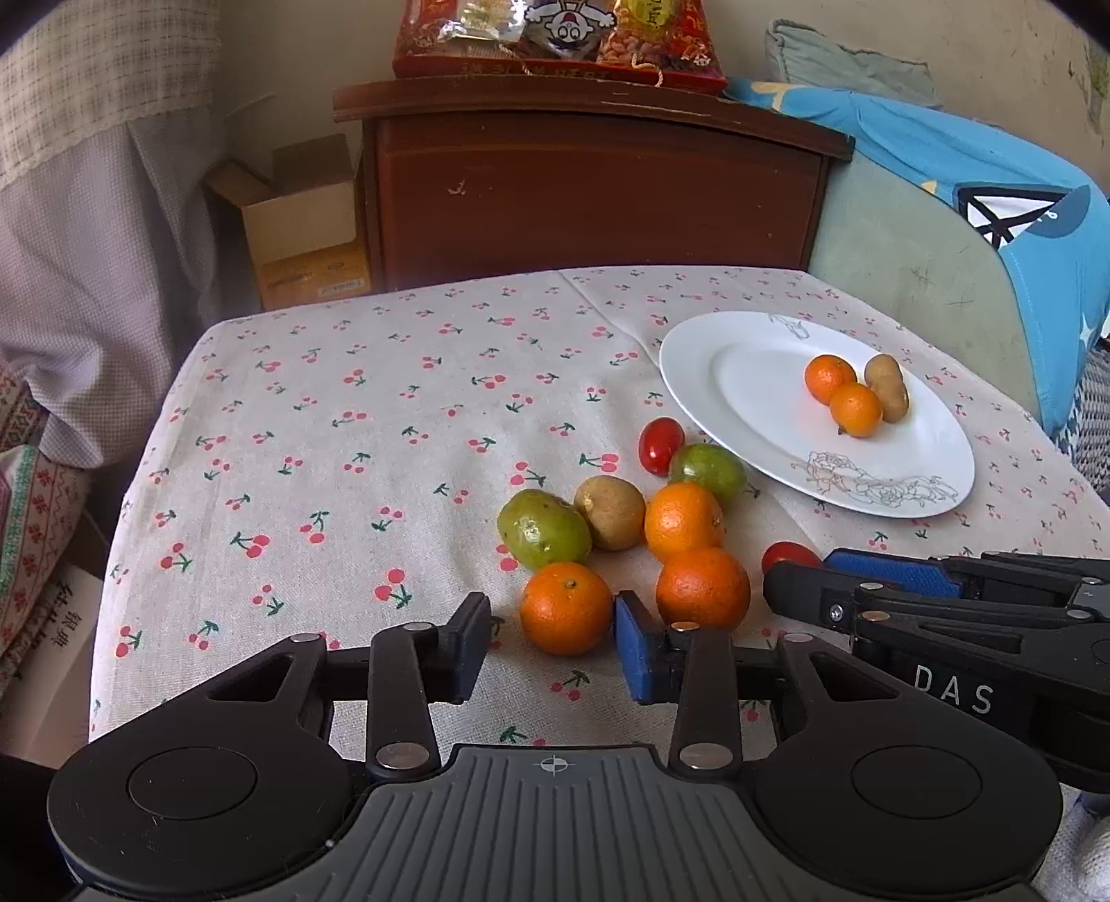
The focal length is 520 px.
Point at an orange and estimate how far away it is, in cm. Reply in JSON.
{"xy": [568, 602], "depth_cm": 15.0}
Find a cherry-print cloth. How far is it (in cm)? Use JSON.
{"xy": [333, 461], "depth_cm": 22.3}
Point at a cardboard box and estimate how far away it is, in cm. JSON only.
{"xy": [306, 230], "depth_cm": 44.2}
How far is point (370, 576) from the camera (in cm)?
17.8
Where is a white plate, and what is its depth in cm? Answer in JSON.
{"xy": [734, 370], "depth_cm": 29.4}
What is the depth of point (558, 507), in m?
0.18
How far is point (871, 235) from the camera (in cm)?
40.8
